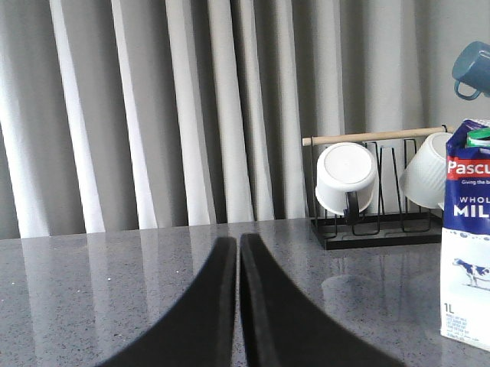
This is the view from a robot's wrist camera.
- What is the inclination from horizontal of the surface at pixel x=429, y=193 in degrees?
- 64°
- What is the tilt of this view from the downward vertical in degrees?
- 80°
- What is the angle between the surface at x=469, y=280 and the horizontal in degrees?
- 86°
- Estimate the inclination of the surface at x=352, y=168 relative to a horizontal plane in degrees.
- 50°
